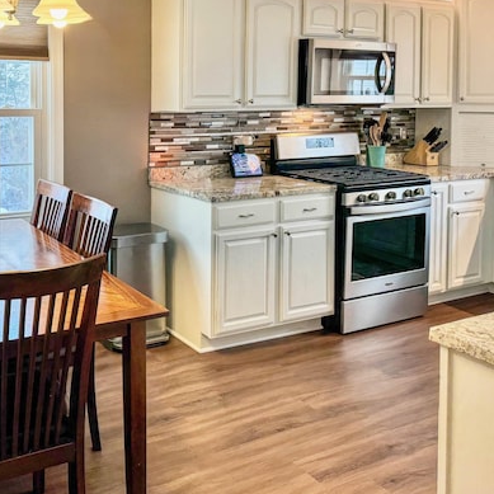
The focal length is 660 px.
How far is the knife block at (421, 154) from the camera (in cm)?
514.8
